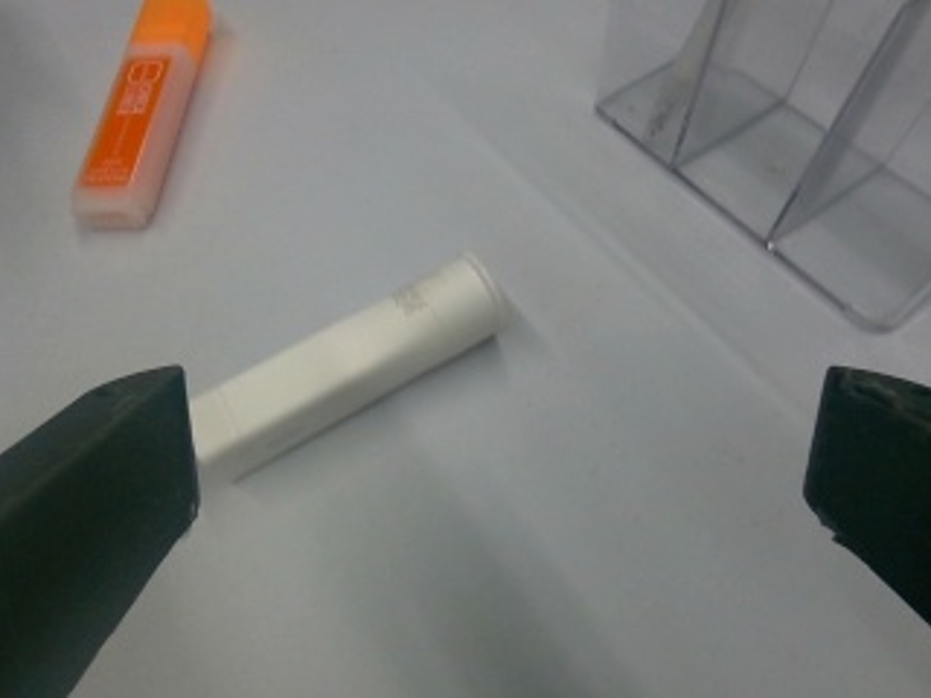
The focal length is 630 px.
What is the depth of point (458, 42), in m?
0.262
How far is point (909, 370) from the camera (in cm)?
17.7
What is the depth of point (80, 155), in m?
0.243
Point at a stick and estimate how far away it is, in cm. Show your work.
Pixel: (353, 362)
Opposite edges: (322, 329), (364, 408)
Span in pixels = √((364 − 322)² + (408 − 329)²) = 89 px
Real span ≈ 2.5 cm
Depth = focal length × real span ÷ span in pixels = 630 × 2.5 ÷ 89 = 17.7 cm
